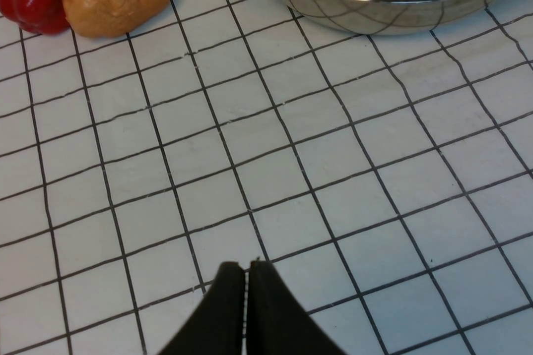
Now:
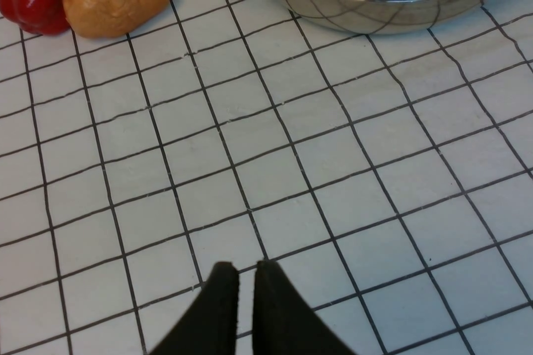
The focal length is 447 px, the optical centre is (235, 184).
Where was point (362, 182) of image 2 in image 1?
[363, 183]
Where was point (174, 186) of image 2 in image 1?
[174, 187]
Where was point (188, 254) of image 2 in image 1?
[188, 255]
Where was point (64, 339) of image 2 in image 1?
[64, 340]
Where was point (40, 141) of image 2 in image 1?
[39, 141]
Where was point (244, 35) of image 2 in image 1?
[245, 35]
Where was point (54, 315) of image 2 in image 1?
[54, 316]
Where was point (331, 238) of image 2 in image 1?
[332, 239]
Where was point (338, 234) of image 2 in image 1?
[339, 235]
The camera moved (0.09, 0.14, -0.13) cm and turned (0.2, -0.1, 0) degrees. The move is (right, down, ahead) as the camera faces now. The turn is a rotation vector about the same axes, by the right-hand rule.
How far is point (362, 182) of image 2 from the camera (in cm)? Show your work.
Same point in image 1: (363, 183)
Lens distortion: small
With the camera's turn undone = (363, 183) rotated by (-0.2, 0.1, 0) degrees = (364, 185)
Shift in y = 185 - 182 = 3 px, too small to triangulate
Estimated depth ≈ 31.9 cm
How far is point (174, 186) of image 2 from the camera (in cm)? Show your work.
Same point in image 1: (174, 187)
Lens distortion: small
With the camera's turn undone = (174, 187) rotated by (-0.2, 0.1, 0) degrees = (175, 189)
Shift in y = 189 - 186 = 3 px, too small to triangulate
Estimated depth ≈ 33.3 cm
